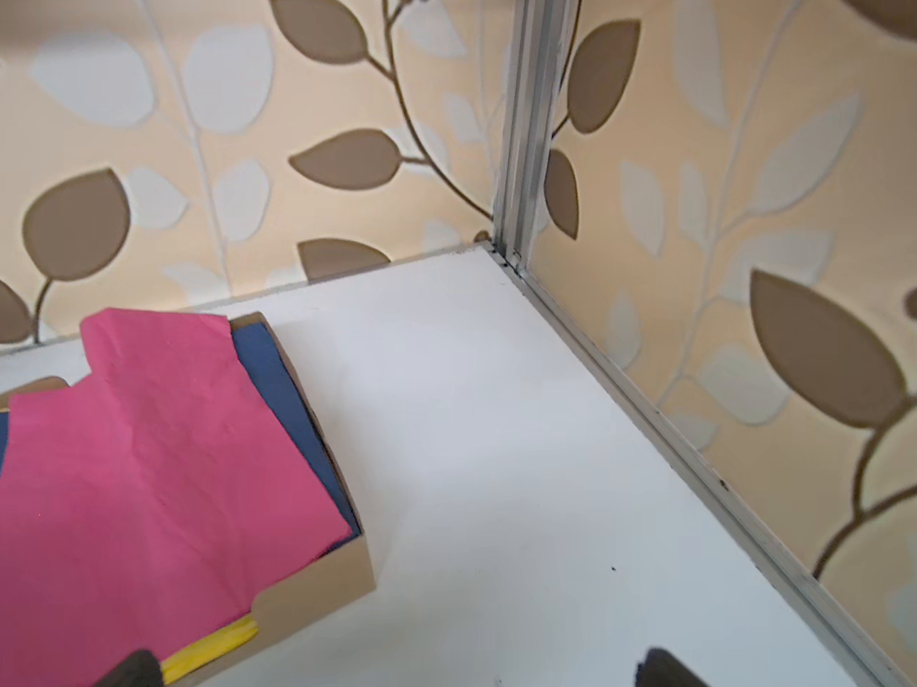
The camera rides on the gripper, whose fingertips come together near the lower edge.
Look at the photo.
Prompt: Left or right: which way must the jaws travel to line up with the cardboard tray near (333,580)? Answer in a sentence.
Response: Compared with the jaws, the cardboard tray is off to the left.

Prompt: How far must the fingertips go to be at the pink sheet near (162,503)? Answer in a sentence.
Response: From the end effector fingertips to the pink sheet it is 19.6 centimetres.

Prompt: Question for the scene: gripper goes 8 centimetres ahead in its facing direction — is the cardboard tray still beyond it? Write 1 for yes and 0 for no.
Response: 1

